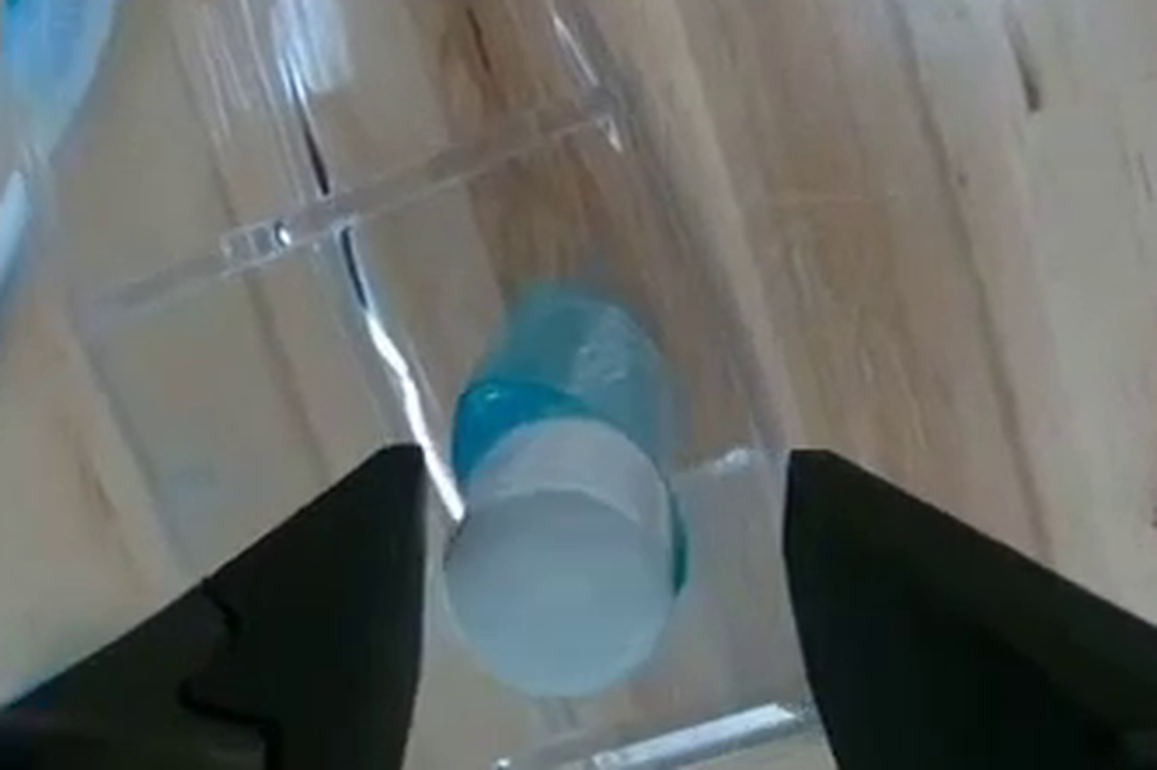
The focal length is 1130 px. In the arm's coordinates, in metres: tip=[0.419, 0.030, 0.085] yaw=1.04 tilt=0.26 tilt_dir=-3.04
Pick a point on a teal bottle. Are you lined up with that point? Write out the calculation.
Teal bottle: pixel (562, 506)
Where the gripper would land: (608, 490)
Error right in the picture ~ -0.003 m
Error up in the picture ~ 0.002 m
Picture right, in the arm's axes = (cos(yaw), sin(yaw)) = (cos(1.04), sin(1.04)) = (0.506, 0.862)
Picture up, in the arm's axes = (-sin(yaw), cos(yaw)) = (-0.862, 0.506)
Move = error right * picture right + error up * picture up = -0.003 * (0.506, 0.862) + 0.002 * (-0.862, 0.506) = (-0.003, -0.002) m
Target = tip + move = (0.419, 0.030) + (-0.003, -0.002) = (0.416, 0.028) m
Distance to move = sqrt((-0.003)**2 + (-0.002)**2) = 0.004 m
Lined up (within 0.02 m)? 0.004 < 0.02, so yes
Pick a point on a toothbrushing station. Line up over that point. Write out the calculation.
Toothbrushing station: pixel (426, 332)
Where the gripper would land: (608, 490)
Error right in the picture ~ -0.038 m
Error up in the picture ~ -0.002 m
Picture right, in the arm's axes = (cos(yaw), sin(yaw)) = (cos(1.04), sin(1.04)) = (0.506, 0.862)
Picture up, in the arm's axes = (-sin(yaw), cos(yaw)) = (-0.862, 0.506)
Move = error right * picture right + error up * picture up = -0.038 * (0.506, 0.862) + (-0.002) * (-0.862, 0.506) = (-0.018, -0.034) m
Target = tip + move = (0.419, 0.030) + (-0.018, -0.034) = (0.401, -0.004) m
Distance to move = sqrt((-0.018)**2 + (-0.034)**2) = 0.038 m
Lined up before the move (within 0.02 m)? 0.038 >= 0.02, so no
